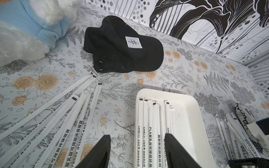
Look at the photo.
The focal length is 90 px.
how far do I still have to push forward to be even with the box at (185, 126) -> 13 centimetres
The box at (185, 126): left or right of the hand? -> Right
